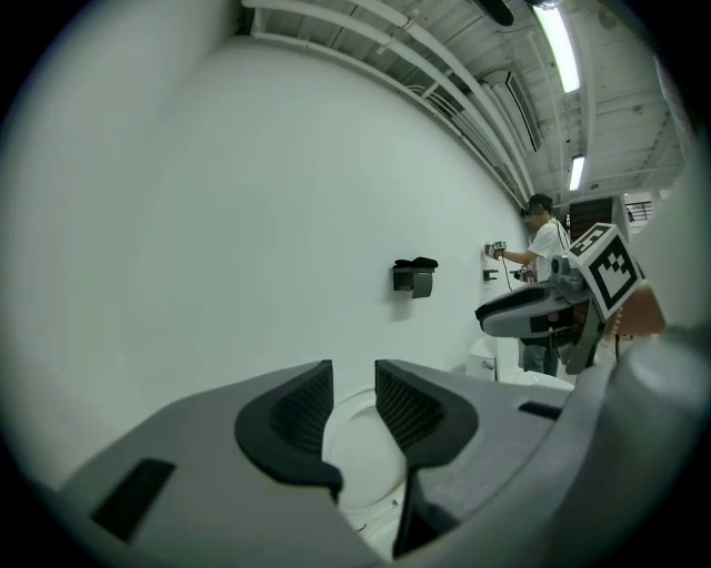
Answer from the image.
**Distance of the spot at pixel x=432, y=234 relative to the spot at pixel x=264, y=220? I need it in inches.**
34.9 inches

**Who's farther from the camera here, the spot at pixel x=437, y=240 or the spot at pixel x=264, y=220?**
The spot at pixel x=437, y=240

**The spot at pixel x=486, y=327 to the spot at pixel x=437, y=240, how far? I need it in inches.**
36.1 inches

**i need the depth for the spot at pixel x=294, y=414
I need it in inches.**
2.7 inches

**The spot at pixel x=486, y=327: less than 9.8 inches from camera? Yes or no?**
Yes

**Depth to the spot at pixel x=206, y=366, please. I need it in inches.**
15.0 inches

